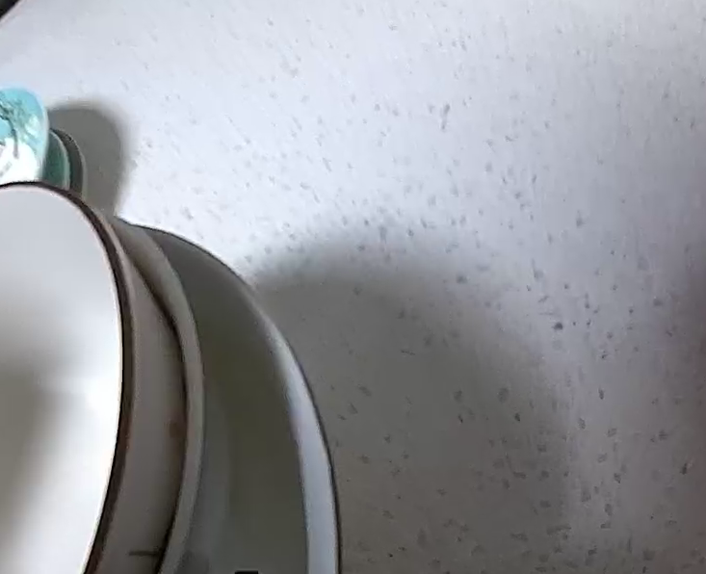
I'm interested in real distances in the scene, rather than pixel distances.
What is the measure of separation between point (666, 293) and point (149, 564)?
177 mm

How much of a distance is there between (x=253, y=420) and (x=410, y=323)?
101 mm

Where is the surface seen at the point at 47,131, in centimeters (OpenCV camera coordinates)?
(-14.6, -8.4, 25.9)

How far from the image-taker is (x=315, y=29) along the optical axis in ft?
1.002

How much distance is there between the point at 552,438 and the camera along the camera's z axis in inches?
6.64

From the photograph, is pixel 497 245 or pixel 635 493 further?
pixel 497 245

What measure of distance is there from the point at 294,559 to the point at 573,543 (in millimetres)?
97

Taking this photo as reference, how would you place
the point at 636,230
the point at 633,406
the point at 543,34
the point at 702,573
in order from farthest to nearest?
the point at 543,34, the point at 636,230, the point at 633,406, the point at 702,573

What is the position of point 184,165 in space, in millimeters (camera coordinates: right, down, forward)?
(-78, -61, 273)

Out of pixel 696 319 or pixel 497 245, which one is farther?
pixel 497 245

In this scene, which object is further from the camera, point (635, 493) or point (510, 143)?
point (510, 143)

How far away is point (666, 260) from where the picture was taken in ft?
0.622

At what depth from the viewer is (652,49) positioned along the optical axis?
24.3 cm

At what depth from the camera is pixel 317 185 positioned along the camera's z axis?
0.792ft

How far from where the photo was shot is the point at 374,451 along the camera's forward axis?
7.11 inches

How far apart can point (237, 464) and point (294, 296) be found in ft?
0.378

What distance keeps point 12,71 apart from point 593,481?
497mm

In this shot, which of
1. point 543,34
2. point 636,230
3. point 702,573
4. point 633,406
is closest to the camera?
point 702,573

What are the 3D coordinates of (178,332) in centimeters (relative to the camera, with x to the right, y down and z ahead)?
(-3.3, 0.8, 10.8)

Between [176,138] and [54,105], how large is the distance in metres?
0.135

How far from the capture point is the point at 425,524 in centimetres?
16.5

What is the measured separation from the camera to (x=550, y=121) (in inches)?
9.18

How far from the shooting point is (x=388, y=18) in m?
0.294
